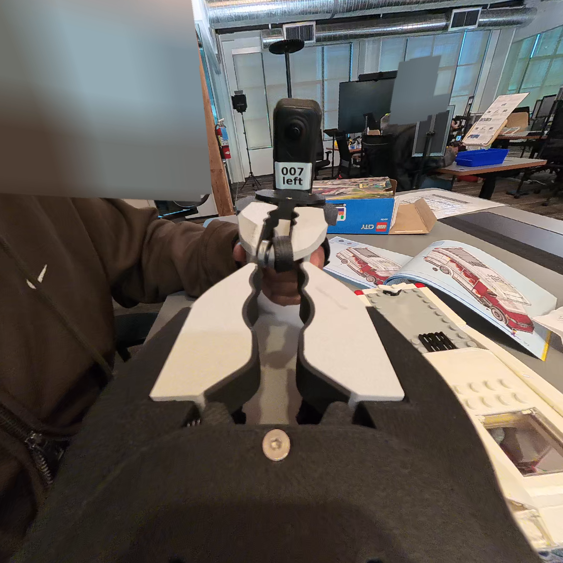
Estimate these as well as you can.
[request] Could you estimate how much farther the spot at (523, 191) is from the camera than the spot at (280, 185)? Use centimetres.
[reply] 305.3
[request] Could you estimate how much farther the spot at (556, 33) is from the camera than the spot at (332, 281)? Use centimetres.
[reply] 467.9
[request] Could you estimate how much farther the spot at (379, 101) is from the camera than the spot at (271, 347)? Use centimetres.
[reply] 464.8
